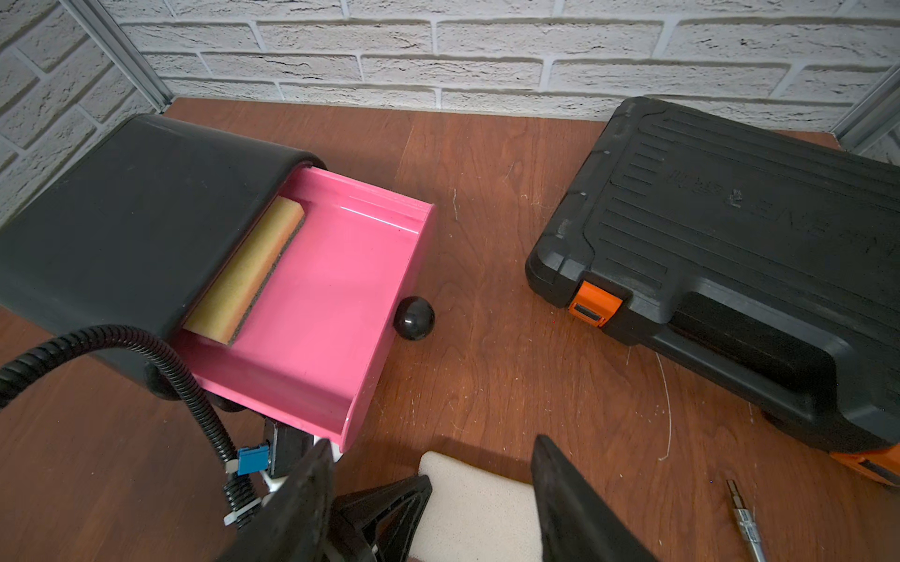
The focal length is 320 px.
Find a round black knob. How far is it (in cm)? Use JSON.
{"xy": [414, 316], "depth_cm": 23.7}
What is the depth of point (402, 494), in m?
0.234
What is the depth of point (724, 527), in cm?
26.1
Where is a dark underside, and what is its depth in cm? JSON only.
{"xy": [243, 272], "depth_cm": 22.9}
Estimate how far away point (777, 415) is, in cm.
25.0
